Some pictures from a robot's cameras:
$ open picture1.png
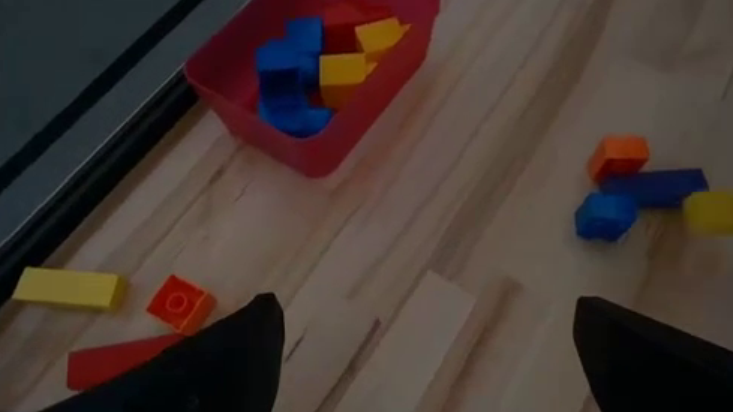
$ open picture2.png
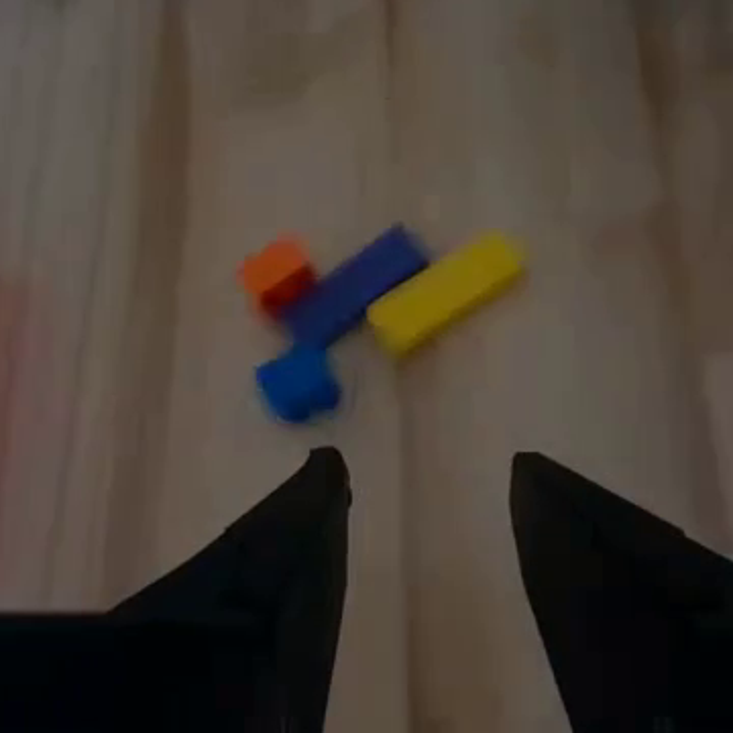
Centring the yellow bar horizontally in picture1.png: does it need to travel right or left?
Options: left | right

right

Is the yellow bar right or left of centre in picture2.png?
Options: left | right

right

